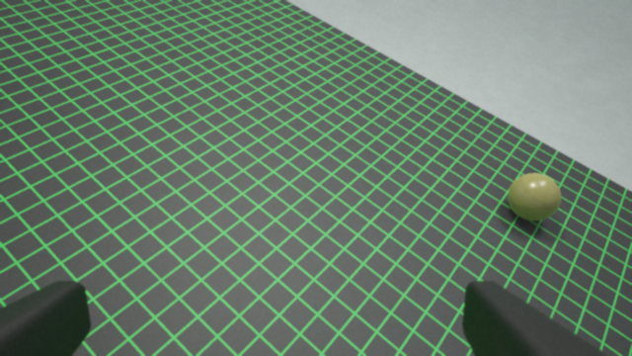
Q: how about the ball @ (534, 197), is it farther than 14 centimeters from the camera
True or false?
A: true
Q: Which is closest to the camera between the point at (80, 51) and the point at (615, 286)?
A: the point at (615, 286)
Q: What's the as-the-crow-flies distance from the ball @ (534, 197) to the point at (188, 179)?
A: 27.6 centimeters
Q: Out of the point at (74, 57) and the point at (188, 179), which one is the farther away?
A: the point at (74, 57)
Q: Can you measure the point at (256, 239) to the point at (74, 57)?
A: 27.3 centimeters
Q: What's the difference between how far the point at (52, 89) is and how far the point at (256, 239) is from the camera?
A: 7.1 centimeters
